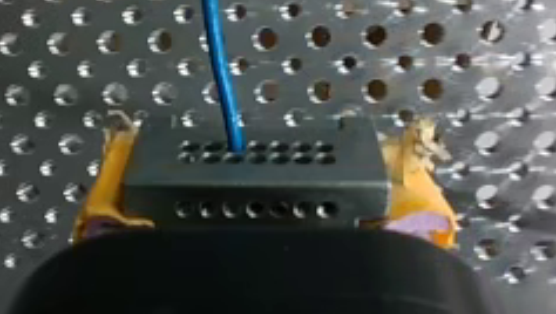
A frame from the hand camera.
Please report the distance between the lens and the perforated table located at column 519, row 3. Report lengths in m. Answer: 0.246 metres
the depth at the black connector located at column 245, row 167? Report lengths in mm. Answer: 116 millimetres
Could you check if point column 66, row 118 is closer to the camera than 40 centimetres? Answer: yes
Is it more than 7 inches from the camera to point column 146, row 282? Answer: no
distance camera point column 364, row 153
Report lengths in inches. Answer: 4.7 inches
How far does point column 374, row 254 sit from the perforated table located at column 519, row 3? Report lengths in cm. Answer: 18.9 centimetres
